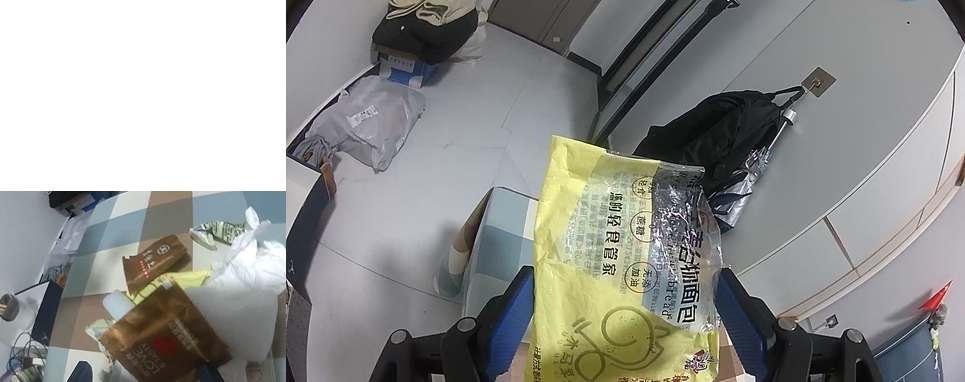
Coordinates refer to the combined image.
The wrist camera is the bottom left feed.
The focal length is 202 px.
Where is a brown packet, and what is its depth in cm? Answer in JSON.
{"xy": [158, 262], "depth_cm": 17.3}
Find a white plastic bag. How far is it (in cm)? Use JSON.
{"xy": [249, 295], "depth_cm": 10.4}
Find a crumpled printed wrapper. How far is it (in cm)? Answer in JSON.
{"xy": [216, 233], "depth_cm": 16.2}
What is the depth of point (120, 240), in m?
0.236
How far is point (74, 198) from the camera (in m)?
1.027
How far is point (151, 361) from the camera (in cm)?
11.7
